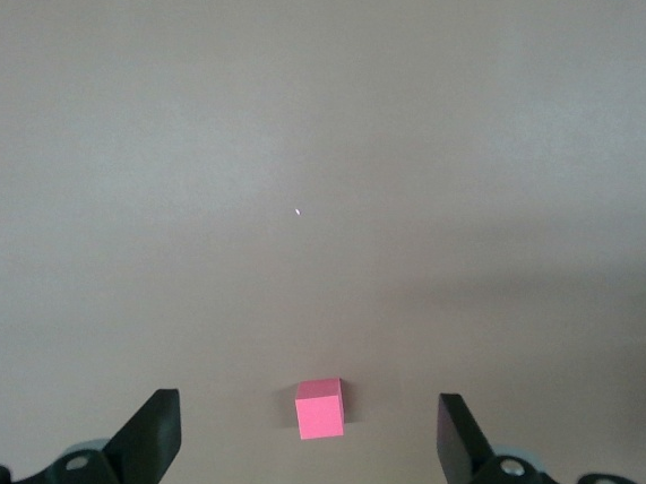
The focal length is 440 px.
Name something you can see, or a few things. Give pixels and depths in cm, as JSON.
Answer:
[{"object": "red block", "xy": [320, 411], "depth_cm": 60.7}]

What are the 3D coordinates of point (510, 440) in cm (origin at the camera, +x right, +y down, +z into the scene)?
(28.8, 30.5, 65.3)

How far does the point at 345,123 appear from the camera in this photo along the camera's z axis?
0.610 meters

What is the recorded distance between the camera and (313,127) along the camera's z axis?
2.009 feet

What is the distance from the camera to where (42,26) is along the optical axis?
61.4cm

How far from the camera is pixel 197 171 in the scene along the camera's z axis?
24.68 inches

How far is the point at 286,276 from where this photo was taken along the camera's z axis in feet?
2.098

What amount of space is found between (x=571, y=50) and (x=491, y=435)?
56.7cm

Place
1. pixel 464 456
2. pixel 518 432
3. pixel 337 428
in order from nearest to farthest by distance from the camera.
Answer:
pixel 464 456 → pixel 337 428 → pixel 518 432

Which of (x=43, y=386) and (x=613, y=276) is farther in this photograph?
(x=43, y=386)

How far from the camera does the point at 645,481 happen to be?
2.134 feet

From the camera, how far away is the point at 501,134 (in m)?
0.602

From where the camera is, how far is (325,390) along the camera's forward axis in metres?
0.627

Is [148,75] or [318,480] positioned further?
[318,480]

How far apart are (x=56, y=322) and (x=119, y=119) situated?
31.8 cm

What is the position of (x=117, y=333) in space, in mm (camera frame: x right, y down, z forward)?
(-308, 137, 661)

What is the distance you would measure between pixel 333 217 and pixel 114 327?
1.199ft

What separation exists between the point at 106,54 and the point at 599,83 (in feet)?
2.221
